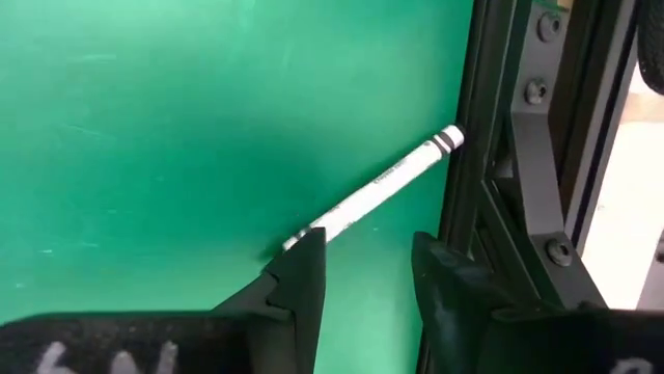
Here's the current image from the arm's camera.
Distance from the claw tips to the black frame rail at (498, 156) is estimated at 0.057 m.
Seen from the wrist camera, the single white crayon at (375, 192) sits off the gripper axis vertically, at 0.013 m up.
The approach depth from the fingertips to the single white crayon at (375, 192) is about 0.015 m.
Seen from the wrist camera, the single white crayon at (375, 192) is offset from the fingertips by 0.004 m to the right.
